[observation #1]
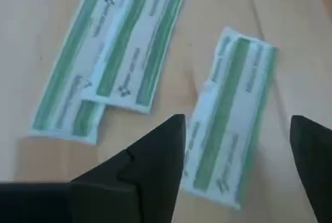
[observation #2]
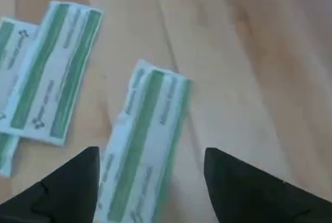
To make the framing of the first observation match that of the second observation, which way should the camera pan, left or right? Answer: right
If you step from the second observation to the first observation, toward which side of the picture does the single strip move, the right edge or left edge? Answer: right edge
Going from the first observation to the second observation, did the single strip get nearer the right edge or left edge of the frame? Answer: left edge
